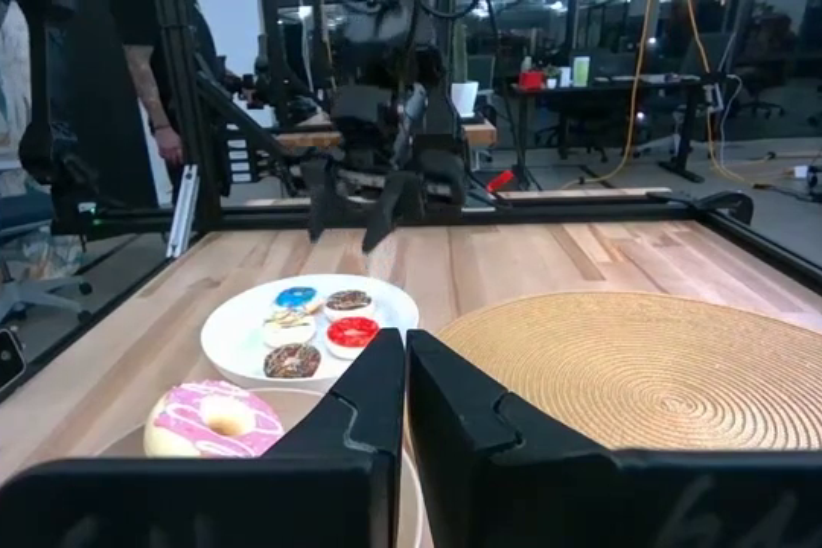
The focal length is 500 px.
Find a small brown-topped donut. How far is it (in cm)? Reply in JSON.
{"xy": [294, 360], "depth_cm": 39.8}
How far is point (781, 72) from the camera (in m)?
3.887
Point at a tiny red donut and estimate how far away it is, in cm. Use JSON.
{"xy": [352, 332], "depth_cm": 42.9}
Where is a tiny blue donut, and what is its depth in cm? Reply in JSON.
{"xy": [294, 297], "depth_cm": 49.8}
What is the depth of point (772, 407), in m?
0.334
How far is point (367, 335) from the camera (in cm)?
42.2
